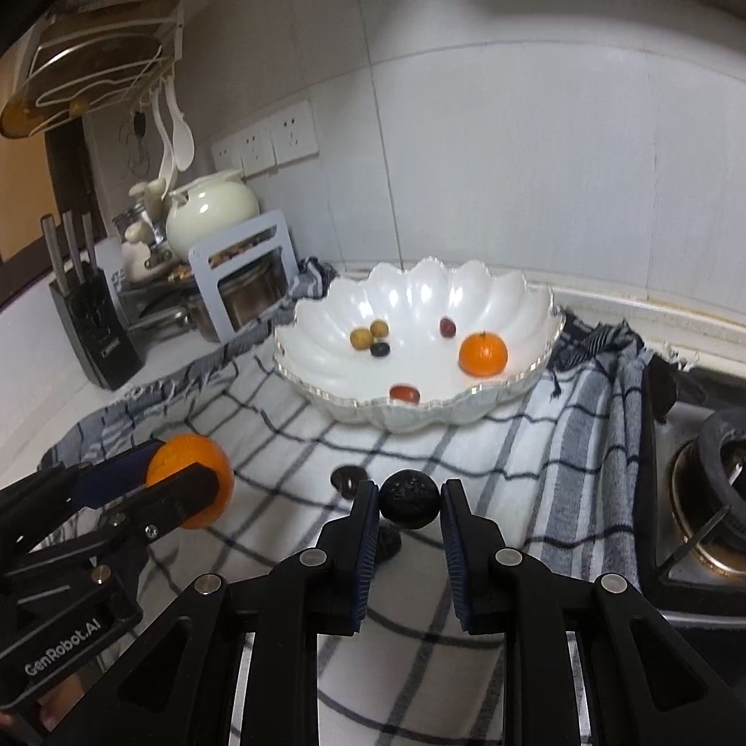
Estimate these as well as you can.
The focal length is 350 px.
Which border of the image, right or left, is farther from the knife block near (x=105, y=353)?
right
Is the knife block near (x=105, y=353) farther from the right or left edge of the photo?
right
